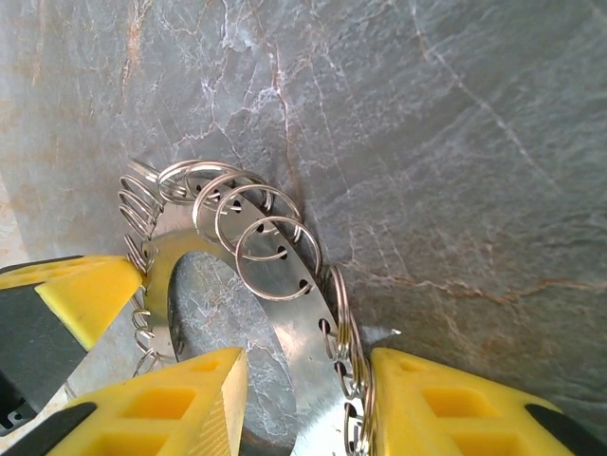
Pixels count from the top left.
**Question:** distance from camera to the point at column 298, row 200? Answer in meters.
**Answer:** 0.098

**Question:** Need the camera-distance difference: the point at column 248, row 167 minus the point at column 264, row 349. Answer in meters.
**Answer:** -0.020

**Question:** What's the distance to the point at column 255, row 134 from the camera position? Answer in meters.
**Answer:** 0.104

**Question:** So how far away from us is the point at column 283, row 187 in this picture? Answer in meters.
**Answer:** 0.101

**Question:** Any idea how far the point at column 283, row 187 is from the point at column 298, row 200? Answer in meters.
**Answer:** 0.006

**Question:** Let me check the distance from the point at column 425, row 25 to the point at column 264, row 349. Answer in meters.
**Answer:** 0.109

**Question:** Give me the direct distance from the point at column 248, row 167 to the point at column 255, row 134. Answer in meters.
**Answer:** 0.011

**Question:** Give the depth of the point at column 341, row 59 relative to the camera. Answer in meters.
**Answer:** 0.078

